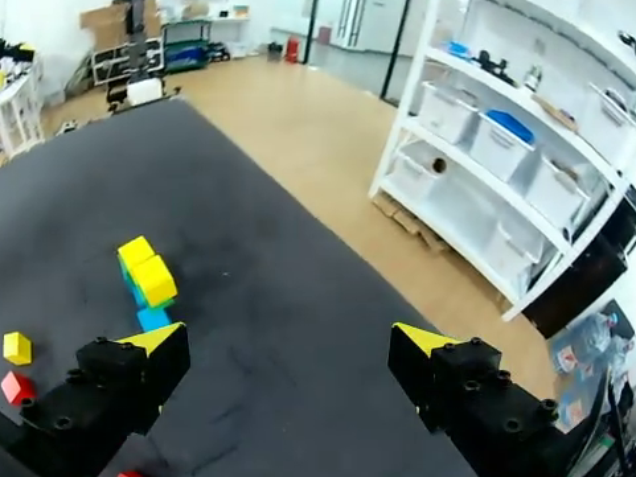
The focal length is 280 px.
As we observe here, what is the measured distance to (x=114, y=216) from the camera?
0.35 m

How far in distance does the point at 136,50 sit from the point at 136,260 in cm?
225.8

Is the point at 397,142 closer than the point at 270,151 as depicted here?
Yes

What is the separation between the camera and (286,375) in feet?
0.87

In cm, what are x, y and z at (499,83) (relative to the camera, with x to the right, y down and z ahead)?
(80.1, -65.6, 88.5)

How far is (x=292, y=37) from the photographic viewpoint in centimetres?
338.2

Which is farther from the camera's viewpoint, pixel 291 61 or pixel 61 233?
pixel 291 61

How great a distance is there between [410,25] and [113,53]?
3.03 meters

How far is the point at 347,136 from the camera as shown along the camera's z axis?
2.18 metres

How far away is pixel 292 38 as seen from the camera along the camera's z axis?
3358 mm

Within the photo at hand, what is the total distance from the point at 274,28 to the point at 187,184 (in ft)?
14.61

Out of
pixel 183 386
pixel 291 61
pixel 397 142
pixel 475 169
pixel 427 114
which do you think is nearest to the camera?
pixel 183 386

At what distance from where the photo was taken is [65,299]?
24.4 cm

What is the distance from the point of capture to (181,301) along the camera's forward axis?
11.56 inches

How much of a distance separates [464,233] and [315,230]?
4.088 feet

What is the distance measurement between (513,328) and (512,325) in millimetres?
18

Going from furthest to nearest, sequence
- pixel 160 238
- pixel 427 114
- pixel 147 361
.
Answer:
pixel 427 114 → pixel 160 238 → pixel 147 361

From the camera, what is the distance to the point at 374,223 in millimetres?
1542

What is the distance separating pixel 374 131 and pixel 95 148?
227.3cm

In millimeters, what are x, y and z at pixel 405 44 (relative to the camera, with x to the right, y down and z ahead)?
(1016, -2148, 2459)

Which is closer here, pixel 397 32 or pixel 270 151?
pixel 270 151

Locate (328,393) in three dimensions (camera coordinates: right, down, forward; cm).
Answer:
(1.3, 16.1, 25.9)

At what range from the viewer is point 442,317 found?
1.19 m
